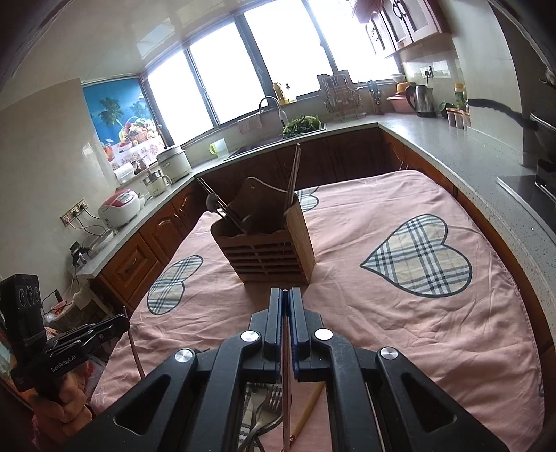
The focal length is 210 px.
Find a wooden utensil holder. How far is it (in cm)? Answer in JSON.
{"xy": [282, 255], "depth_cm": 34.2}
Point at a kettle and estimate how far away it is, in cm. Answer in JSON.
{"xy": [421, 95], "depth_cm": 92.3}
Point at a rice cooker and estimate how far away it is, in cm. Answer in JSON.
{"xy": [122, 206], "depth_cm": 109.6}
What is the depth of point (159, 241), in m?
1.22
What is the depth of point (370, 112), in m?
1.40
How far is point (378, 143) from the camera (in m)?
1.19
